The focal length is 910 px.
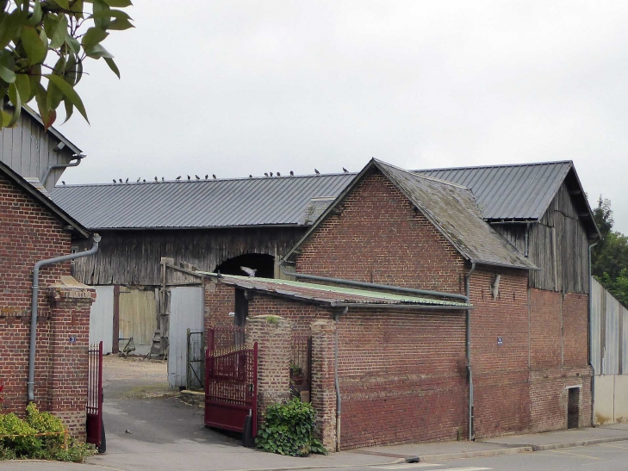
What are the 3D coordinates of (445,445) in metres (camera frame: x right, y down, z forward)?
(3.18, 5.07, 22.00)

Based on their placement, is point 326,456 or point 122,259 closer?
point 326,456

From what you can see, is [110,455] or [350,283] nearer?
[110,455]

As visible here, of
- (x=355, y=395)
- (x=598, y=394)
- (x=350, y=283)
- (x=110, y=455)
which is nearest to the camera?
(x=110, y=455)

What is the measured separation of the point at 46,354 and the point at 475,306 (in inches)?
491

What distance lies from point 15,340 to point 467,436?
1277cm

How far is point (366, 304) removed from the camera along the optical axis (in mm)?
19516

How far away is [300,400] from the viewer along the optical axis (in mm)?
18781

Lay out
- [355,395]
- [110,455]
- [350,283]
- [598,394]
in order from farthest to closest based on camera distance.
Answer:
[598,394] > [350,283] > [355,395] > [110,455]

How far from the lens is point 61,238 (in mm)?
16139

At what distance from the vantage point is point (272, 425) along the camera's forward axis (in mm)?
18328

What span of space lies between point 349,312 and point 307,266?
712cm

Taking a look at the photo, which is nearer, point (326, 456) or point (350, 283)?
point (326, 456)

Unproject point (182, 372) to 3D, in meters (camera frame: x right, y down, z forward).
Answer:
(-3.48, 3.62, 24.11)

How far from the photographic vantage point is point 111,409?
21310mm

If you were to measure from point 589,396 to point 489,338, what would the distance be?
9.12 meters

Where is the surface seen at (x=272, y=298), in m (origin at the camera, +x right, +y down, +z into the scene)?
(-0.91, 1.39, 20.19)

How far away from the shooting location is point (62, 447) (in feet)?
49.8

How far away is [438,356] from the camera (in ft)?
74.2

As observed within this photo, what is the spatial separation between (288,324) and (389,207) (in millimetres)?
7442

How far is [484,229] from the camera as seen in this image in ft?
90.0

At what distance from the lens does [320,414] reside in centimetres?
1870

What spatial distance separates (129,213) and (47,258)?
23906 millimetres
